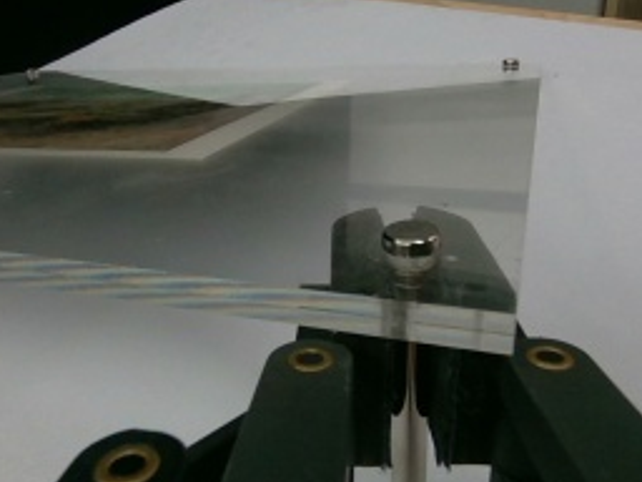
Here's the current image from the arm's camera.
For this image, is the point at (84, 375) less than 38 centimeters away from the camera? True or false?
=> true
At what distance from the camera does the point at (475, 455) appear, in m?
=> Roughly 0.076 meters from the viewpoint.
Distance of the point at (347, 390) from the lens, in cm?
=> About 6.5 centimeters.
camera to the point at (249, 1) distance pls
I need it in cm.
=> It's roughly 43.8 centimeters from the lens.
